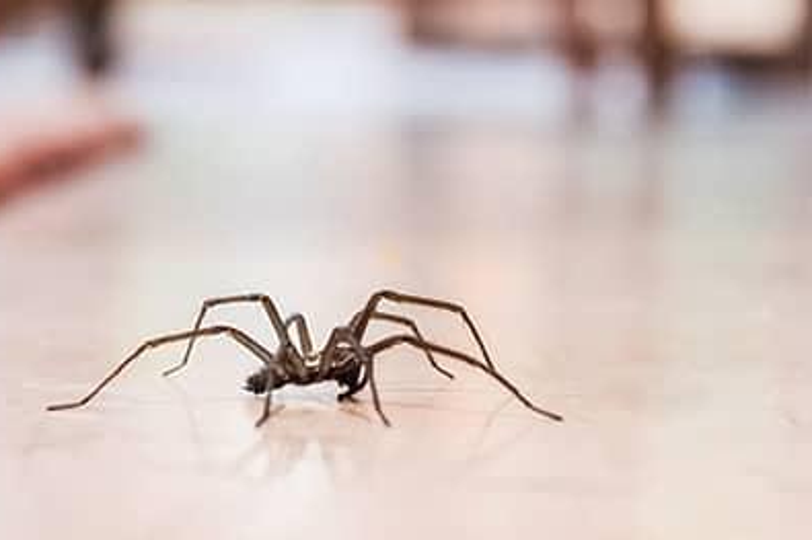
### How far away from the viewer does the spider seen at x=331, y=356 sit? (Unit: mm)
350 mm.

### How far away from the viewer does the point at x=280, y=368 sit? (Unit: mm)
347 mm.

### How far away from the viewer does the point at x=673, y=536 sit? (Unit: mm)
294 mm.

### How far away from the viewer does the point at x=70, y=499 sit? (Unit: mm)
307 mm.

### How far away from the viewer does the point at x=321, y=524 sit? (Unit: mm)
298 mm.

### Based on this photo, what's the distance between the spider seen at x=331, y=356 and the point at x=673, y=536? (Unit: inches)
2.7 in.

